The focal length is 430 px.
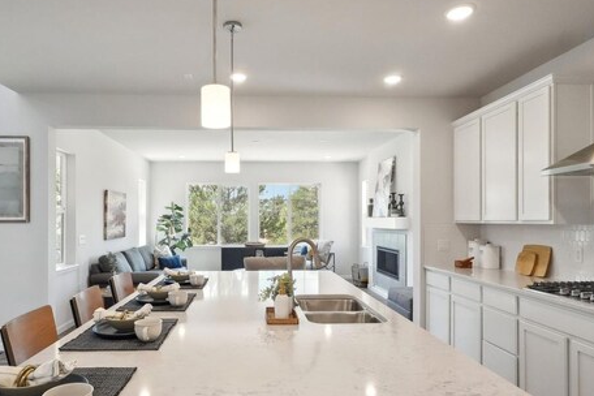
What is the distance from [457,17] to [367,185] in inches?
247

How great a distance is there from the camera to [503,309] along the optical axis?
3058mm

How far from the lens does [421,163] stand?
14.6 feet

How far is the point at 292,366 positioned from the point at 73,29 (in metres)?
2.58

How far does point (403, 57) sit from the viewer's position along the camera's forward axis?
134 inches

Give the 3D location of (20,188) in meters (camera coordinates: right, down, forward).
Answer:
(-2.71, -0.10, 4.00)

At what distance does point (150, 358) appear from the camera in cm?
138

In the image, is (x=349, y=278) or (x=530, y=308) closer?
(x=530, y=308)

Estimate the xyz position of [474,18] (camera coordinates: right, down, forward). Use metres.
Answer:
(1.07, -1.09, 2.79)

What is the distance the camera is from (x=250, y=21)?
8.83ft

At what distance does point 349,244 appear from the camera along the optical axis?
1004 centimetres

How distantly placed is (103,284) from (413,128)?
4.29 metres

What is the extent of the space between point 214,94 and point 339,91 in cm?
252

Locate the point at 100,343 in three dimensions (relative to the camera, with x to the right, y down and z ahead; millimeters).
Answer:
(-729, 540, 1519)

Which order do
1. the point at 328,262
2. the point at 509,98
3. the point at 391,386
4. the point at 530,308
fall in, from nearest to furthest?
the point at 391,386
the point at 530,308
the point at 509,98
the point at 328,262

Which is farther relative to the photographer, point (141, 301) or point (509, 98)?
point (509, 98)

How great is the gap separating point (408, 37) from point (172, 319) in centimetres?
237

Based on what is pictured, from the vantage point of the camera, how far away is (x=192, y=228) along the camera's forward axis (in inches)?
379

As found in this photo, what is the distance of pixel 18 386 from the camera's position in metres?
0.97

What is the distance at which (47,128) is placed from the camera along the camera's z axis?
4050 mm

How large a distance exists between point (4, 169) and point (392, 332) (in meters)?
4.03

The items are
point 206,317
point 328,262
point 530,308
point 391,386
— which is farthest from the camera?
point 328,262

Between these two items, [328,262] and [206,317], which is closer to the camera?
[206,317]
